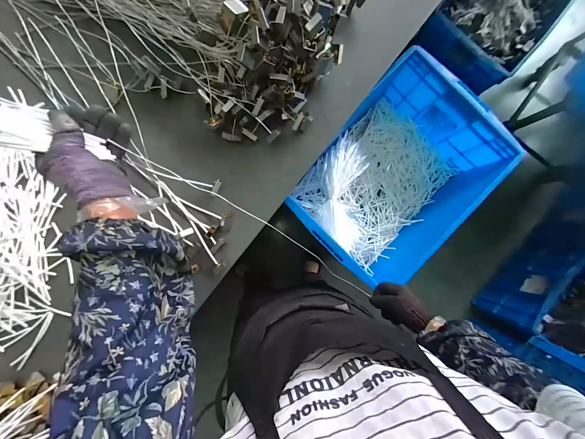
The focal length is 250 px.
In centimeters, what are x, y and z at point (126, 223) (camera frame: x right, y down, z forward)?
(-19.3, 0.4, 29.5)

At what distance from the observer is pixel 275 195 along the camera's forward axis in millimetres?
551

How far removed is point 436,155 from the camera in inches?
31.61

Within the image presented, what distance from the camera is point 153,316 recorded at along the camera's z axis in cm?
30.6

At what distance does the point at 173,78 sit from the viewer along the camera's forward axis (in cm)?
50.0

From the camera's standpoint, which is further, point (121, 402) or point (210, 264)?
point (210, 264)

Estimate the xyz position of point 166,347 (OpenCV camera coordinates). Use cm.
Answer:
(-14.8, 14.9, 29.6)

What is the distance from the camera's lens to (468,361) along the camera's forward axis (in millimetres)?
394

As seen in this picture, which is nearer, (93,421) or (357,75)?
(93,421)

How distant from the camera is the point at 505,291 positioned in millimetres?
1006

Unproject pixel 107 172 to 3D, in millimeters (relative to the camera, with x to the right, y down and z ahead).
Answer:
(-220, -56, 300)

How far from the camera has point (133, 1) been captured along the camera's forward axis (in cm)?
47.7

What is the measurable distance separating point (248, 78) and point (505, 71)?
3.607ft

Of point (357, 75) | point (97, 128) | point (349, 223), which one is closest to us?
point (97, 128)

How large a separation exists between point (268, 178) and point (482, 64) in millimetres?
1014

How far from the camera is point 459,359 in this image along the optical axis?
40.6cm

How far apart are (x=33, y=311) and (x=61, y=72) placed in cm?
49.3

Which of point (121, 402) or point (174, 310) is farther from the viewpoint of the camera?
point (174, 310)

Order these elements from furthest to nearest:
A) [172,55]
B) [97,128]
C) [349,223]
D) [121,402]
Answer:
[349,223], [172,55], [97,128], [121,402]

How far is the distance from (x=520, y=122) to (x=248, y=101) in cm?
132.1

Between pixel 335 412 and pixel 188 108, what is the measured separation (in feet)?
1.837

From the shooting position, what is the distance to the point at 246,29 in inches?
16.02

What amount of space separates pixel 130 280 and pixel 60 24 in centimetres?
58.2
